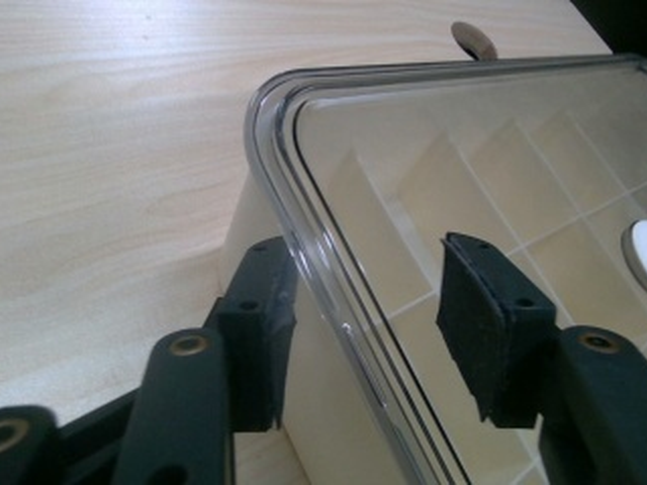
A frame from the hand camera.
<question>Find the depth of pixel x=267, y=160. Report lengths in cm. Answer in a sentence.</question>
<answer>Pixel x=267, y=160 has a depth from the camera of 9.5 cm.</answer>
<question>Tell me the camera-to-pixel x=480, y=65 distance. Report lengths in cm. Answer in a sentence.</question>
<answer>The camera is separated from pixel x=480, y=65 by 19.1 cm.</answer>
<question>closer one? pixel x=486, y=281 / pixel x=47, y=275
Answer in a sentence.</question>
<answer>Comparing pixel x=486, y=281 and pixel x=47, y=275, the smaller distance from the camera belongs to pixel x=486, y=281.</answer>
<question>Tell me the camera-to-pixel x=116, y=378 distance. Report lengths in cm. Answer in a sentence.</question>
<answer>Relative to the camera, pixel x=116, y=378 sits at a depth of 14.9 cm.</answer>
